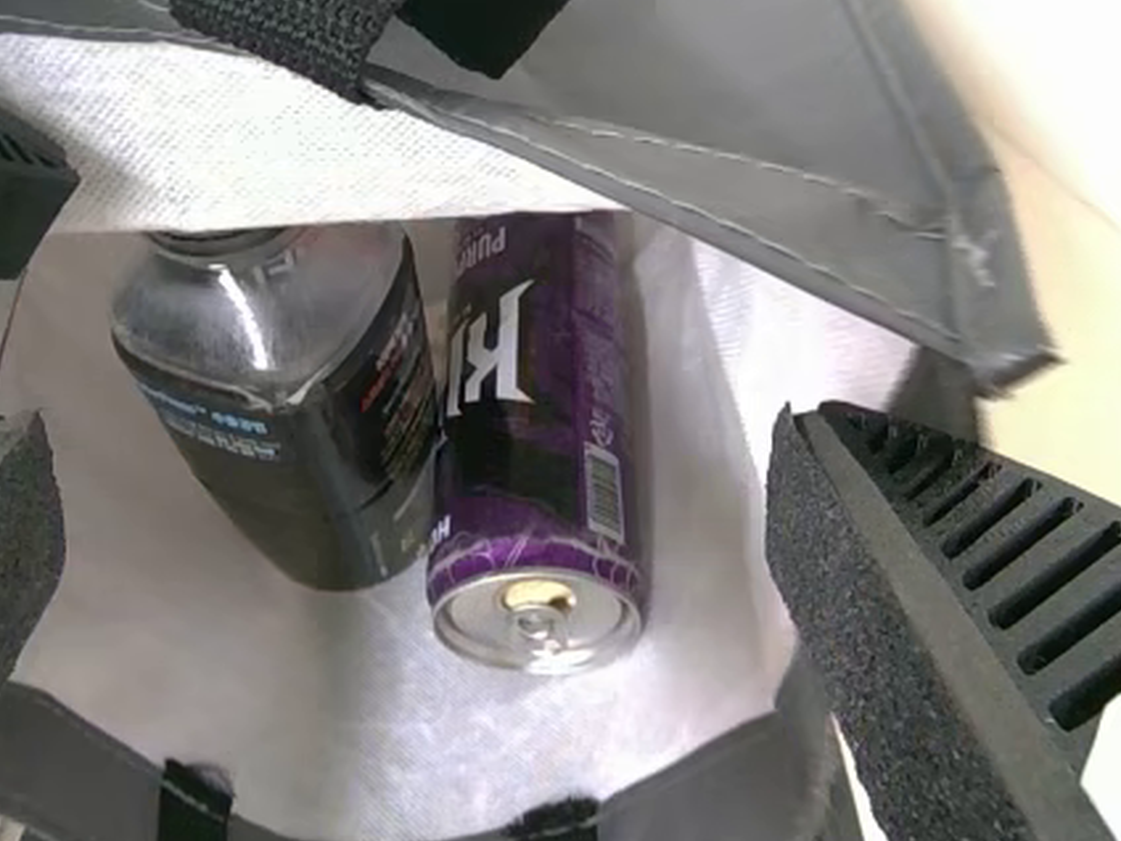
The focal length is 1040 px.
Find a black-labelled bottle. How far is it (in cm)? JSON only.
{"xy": [289, 400], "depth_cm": 24.1}
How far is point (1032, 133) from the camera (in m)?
0.38
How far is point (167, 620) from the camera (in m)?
0.29
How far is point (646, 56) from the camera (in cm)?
18.0
